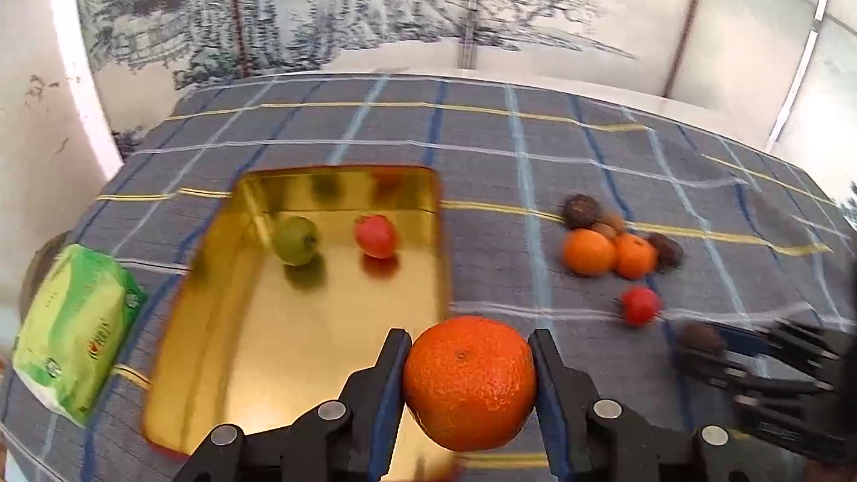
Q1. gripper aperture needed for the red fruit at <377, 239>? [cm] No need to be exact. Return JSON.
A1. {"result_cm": 3}

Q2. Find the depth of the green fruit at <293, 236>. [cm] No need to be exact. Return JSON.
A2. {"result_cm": 25}

